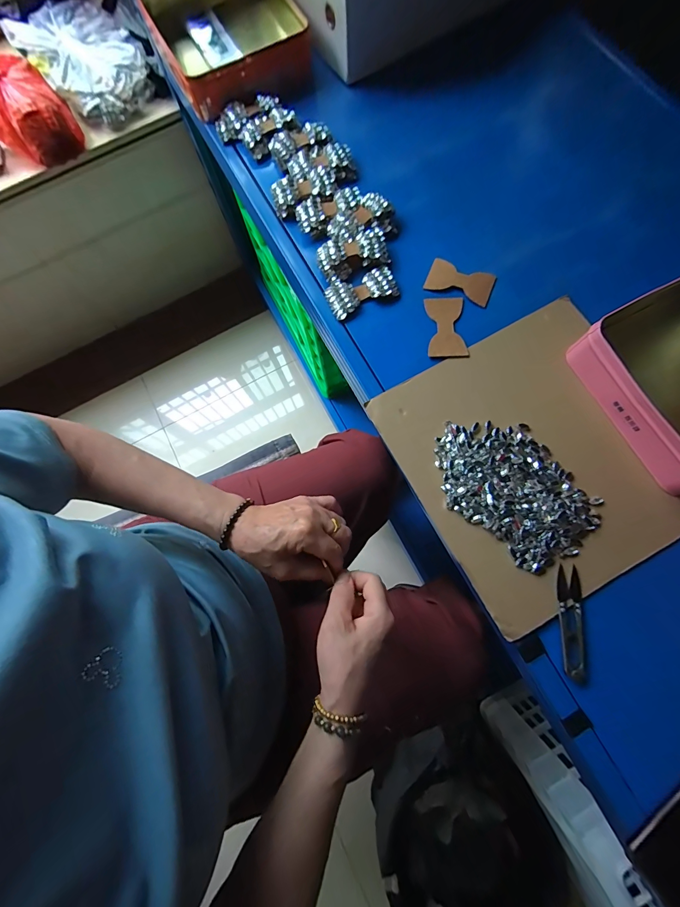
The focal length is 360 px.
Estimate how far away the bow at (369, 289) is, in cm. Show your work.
Edges: (329, 305), (394, 277)
Actual size ~ 8.9 cm
Apparent size = sqrt((394 - 329)**2 + (305 - 277)**2) = 71 px
Depth = focal length * actual size / apparent size = 360 * 8.9 / 71 = 45.1 cm
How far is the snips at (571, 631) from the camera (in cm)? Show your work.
Edges: (572, 566), (581, 685)
Actual size ~ 11.5 cm
Apparent size = sqrt((581 - 572)**2 + (685 - 566)**2) = 119 px
Depth = focal length * actual size / apparent size = 360 * 11.5 / 119 = 34.8 cm
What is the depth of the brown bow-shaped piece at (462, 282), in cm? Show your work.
Edges: (428, 272), (492, 292)
Actual size ~ 8.4 cm
Apparent size = sqrt((492 - 428)**2 + (292 - 272)**2) = 67 px
Depth = focal length * actual size / apparent size = 360 * 8.4 / 67 = 45.1 cm
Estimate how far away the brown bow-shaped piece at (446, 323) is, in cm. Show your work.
Edges: (443, 297), (448, 358)
Actual size ~ 7.5 cm
Apparent size = sqrt((448 - 443)**2 + (358 - 297)**2) = 61 px
Depth = focal length * actual size / apparent size = 360 * 7.5 / 61 = 44.3 cm
